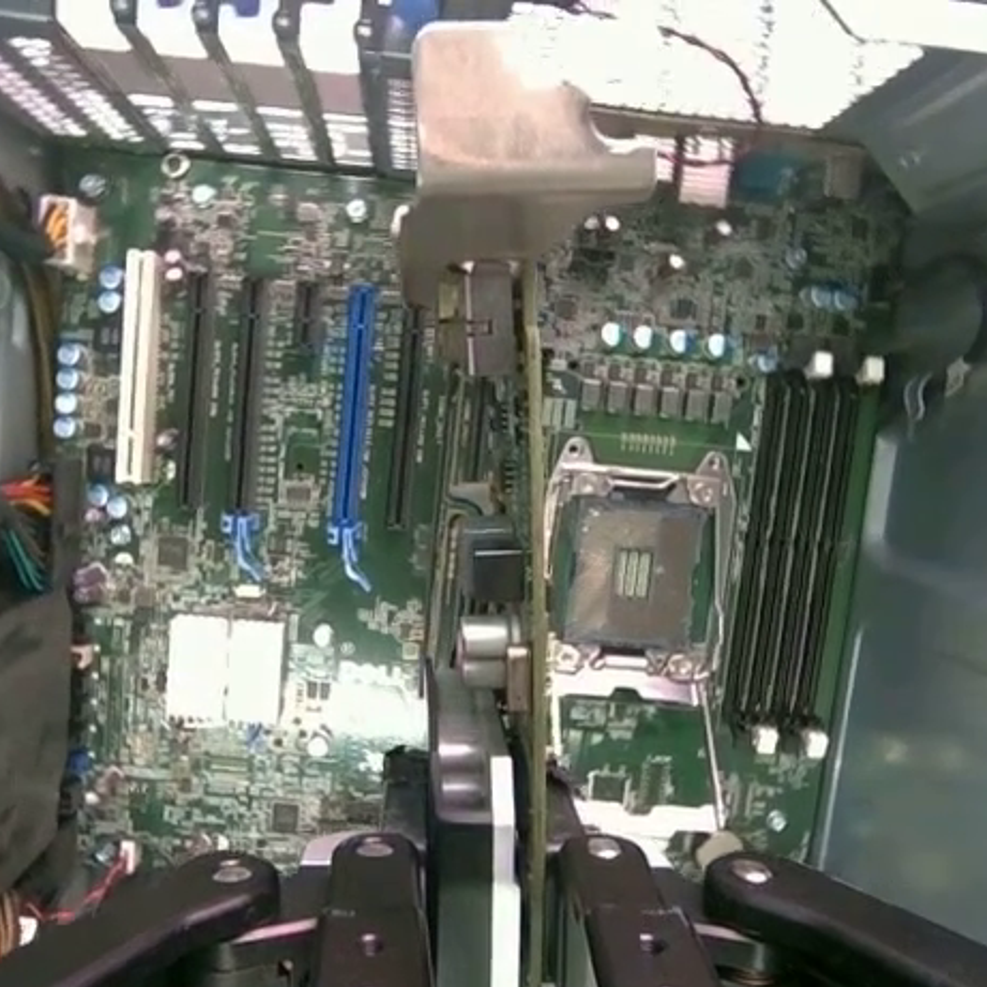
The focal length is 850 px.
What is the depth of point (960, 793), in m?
0.27
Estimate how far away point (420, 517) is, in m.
0.33
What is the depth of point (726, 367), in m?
0.33
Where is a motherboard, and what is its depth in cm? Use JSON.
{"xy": [279, 437], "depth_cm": 32.7}
